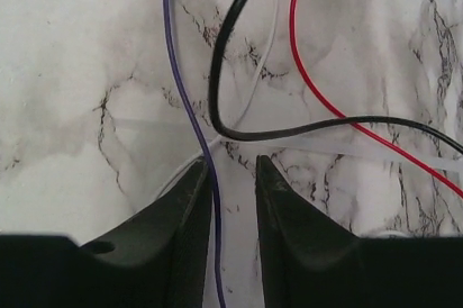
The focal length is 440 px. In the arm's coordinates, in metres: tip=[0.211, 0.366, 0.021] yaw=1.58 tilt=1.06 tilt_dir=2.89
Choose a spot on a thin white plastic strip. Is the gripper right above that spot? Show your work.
Thin white plastic strip: pixel (370, 151)
Where the gripper would land: (217, 170)
Gap right in the image ≈ 0.070 m
Gap up in the image ≈ 0.008 m
Image right, in the arm's axes = (cos(yaw), sin(yaw)) = (cos(1.58), sin(1.58)) = (-0.009, 1.000)
Image up, in the arm's axes = (-sin(yaw), cos(yaw)) = (-1.000, -0.009)
Move = gap right · image right + gap up · image up = 0.070 · (-0.009, 1.000) + 0.008 · (-1.000, -0.009) = (-0.009, 0.070) m
New position = tip + move = (0.211, 0.366) + (-0.009, 0.070) = (0.202, 0.436) m
Distance to move = √((-0.009)² + 0.070²) = 0.071 m
Lined up (within 0.02 m)? 0.071 ≥ 0.02, so no
